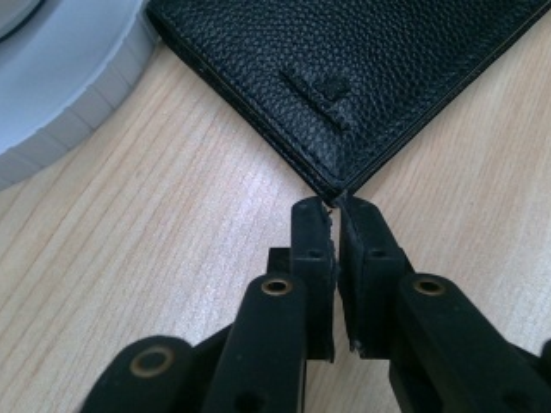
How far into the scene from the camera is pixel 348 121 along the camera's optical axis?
0.11 meters

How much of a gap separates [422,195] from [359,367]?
0.06 meters

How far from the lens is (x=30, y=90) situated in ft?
0.40

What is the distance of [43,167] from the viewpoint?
12.8 cm

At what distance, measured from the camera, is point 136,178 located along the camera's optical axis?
0.13 meters

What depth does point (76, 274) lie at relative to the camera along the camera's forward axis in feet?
0.39

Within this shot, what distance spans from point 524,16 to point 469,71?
1.23 inches

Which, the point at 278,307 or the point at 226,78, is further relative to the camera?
the point at 226,78

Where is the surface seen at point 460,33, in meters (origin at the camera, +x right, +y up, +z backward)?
(0.062, 0.058, -0.121)

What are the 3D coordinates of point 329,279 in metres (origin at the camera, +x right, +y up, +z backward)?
(0.011, -0.015, -0.075)

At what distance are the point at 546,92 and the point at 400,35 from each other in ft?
0.19

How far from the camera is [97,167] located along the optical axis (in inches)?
5.04

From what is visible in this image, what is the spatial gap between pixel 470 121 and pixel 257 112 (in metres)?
0.07

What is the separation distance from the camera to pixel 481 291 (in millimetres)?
112

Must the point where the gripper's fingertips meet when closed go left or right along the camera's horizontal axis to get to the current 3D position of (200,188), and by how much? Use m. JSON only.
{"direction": "left", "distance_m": 0.040}

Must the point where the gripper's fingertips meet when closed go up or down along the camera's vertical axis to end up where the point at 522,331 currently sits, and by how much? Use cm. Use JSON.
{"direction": "down", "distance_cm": 3.0}

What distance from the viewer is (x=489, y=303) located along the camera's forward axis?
111 millimetres

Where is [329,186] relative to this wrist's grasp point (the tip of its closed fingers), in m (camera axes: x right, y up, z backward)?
(-0.001, 0.013, 0.015)

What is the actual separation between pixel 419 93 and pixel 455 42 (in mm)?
24

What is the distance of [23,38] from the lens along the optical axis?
128 mm

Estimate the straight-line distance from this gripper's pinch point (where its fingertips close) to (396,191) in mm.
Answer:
29

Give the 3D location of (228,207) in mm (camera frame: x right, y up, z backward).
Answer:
(-15, 0, -123)

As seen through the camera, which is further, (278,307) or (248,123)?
(248,123)
